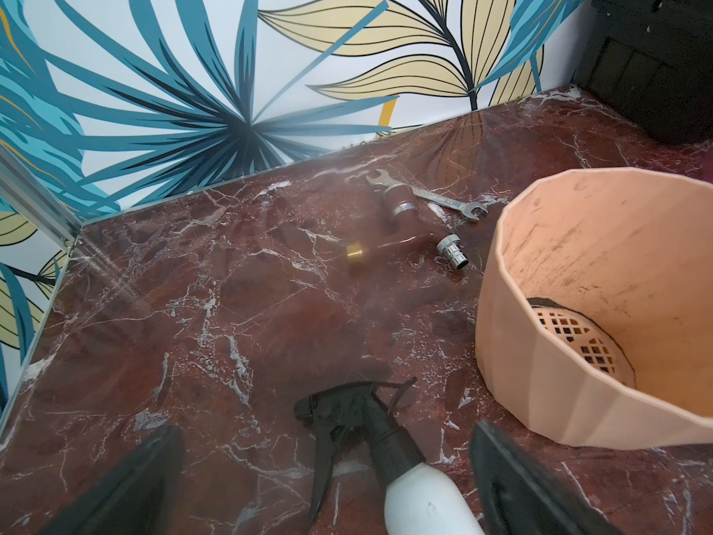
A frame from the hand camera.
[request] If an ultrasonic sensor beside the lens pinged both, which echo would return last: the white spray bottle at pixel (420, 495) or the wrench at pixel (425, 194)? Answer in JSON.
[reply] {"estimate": "the wrench"}
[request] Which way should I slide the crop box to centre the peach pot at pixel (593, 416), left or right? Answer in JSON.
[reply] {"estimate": "right"}
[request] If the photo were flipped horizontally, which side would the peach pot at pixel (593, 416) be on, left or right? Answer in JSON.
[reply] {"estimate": "left"}
